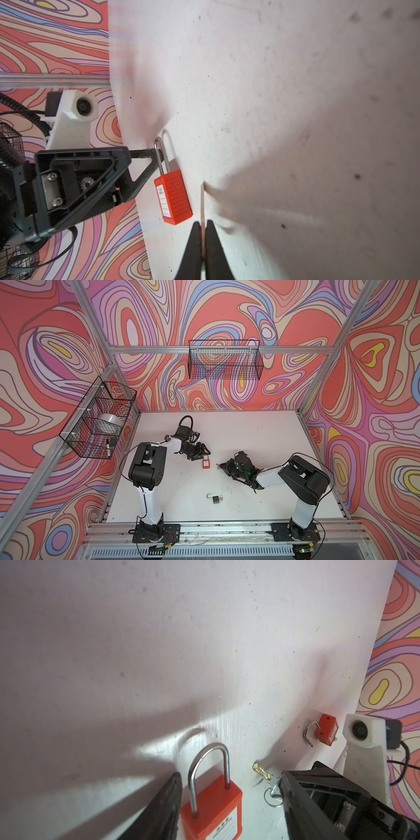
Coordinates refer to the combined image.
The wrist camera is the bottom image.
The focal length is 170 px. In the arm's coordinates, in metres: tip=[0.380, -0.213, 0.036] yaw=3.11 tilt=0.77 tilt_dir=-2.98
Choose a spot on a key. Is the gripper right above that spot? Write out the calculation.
Key: pixel (262, 770)
Spot straight below the gripper: (203, 760)
Error right in the picture ~ 0.068 m
Error up in the picture ~ -0.052 m
Picture right, in the arm's axes = (cos(yaw), sin(yaw)) = (cos(3.11), sin(3.11)) = (-1.000, 0.032)
Picture up, in the arm's axes = (-sin(yaw), cos(yaw)) = (-0.032, -1.000)
Move = error right * picture right + error up * picture up = 0.068 * (-1.000, 0.032) + (-0.052) * (-0.032, -1.000) = (-0.066, 0.054) m
New position = tip + move = (0.380, -0.213) + (-0.066, 0.054) = (0.314, -0.159) m
Length of the move = sqrt((-0.066)**2 + 0.054**2) = 0.085 m
Lined up (within 0.02 m)? 0.085 >= 0.02, so no
